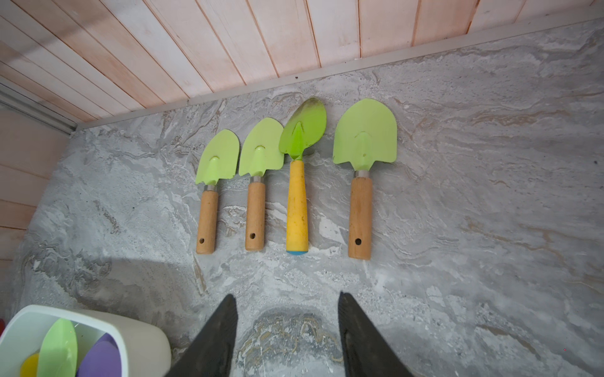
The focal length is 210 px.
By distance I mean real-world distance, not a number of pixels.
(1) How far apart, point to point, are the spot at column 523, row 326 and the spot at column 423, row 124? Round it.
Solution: I'd say 0.19 meters.
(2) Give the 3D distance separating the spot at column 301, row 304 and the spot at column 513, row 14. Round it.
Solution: They're about 0.41 meters apart.
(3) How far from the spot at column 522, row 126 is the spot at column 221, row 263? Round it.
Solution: They're about 0.36 meters apart.
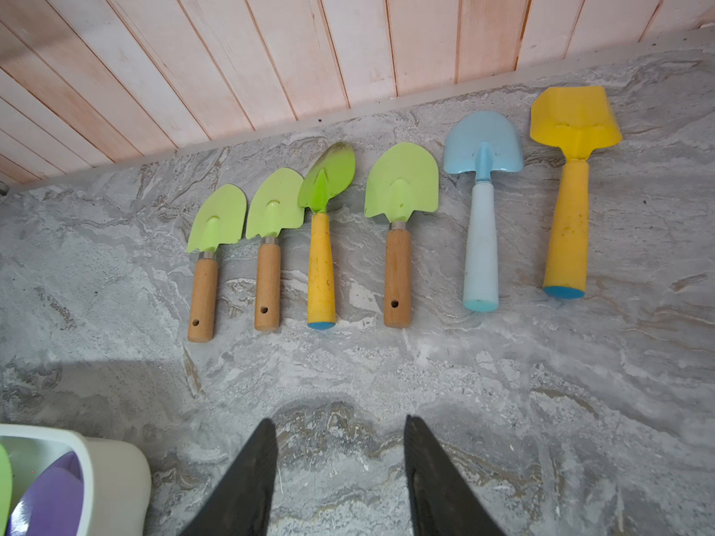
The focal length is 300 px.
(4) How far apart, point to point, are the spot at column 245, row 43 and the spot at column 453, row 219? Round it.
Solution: I'd say 0.30 meters.
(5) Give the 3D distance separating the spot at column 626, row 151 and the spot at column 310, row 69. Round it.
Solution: They're about 0.33 meters apart.
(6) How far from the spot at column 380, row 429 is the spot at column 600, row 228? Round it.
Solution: They're about 0.23 meters apart.
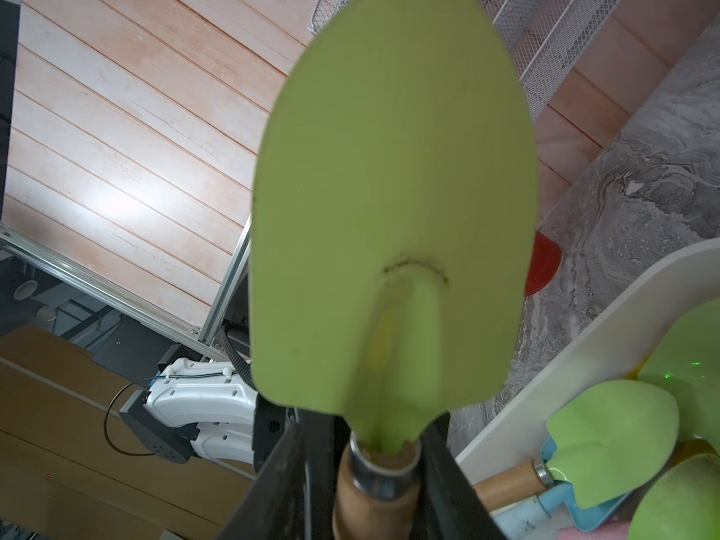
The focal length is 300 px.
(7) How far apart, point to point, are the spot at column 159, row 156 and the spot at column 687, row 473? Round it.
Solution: I'd say 0.76 meters.
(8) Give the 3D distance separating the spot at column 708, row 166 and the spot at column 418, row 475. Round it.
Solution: They're about 0.41 meters apart.
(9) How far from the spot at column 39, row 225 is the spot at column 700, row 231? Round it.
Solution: They're about 1.06 meters apart.
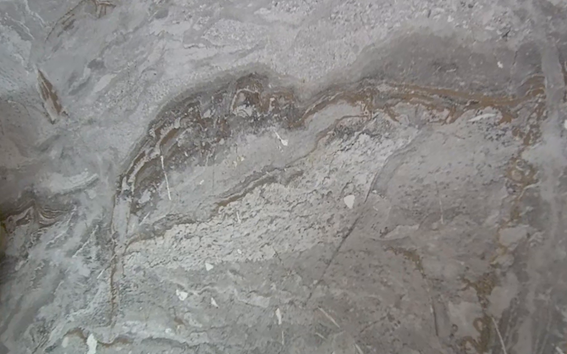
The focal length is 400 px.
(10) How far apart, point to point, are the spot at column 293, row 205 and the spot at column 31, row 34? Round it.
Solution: I'd say 0.26 meters.
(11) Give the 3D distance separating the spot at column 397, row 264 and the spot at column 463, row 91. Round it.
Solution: They're about 0.08 meters apart.
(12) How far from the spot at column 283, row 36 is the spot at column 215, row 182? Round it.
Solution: They're about 0.09 meters apart.
